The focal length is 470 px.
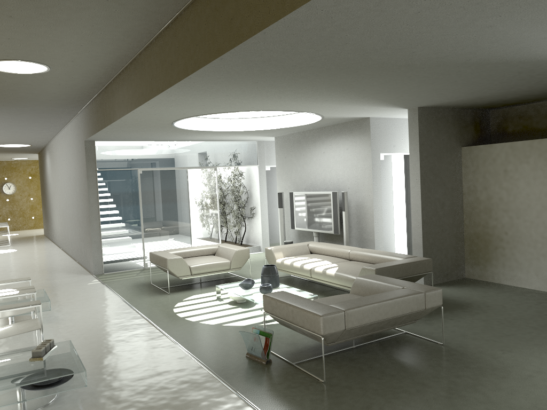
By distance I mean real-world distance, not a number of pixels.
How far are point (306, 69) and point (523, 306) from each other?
4.06 m

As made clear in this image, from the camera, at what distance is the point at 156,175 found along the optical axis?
33.2ft

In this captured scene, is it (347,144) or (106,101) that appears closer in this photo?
(106,101)

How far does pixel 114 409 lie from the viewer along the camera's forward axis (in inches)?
145

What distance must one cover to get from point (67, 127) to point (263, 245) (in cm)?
553

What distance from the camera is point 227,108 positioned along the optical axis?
624 centimetres

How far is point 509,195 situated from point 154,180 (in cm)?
679

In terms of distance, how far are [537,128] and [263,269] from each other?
468 cm

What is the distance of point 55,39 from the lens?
16.3 feet

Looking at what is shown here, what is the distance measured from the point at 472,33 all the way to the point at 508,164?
4030 millimetres

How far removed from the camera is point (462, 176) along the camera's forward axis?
7564 millimetres

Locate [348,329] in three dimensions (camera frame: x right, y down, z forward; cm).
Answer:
(64, 107, 408)

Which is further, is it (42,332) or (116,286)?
(116,286)

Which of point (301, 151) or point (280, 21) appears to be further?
point (301, 151)

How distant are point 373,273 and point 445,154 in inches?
104

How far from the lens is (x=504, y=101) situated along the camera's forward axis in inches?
271

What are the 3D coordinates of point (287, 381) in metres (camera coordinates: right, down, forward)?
(0.12, 1.50, 4.03)

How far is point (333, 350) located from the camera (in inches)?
185

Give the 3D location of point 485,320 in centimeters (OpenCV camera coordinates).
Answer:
(243, 132, 542)

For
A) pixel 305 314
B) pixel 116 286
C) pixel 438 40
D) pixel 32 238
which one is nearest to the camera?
pixel 438 40

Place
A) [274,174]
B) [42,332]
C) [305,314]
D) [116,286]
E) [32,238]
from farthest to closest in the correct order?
1. [32,238]
2. [274,174]
3. [116,286]
4. [42,332]
5. [305,314]

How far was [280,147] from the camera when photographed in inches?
412

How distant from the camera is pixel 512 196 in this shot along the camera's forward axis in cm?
685
